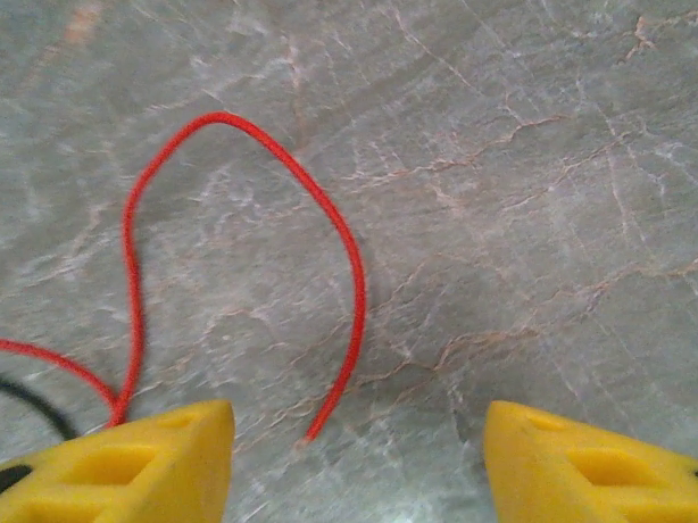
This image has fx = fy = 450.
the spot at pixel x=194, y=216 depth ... 15.0 centimetres
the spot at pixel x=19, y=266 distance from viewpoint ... 16.2 centimetres
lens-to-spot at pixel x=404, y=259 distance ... 13.6 centimetres
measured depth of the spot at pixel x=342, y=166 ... 14.2 centimetres
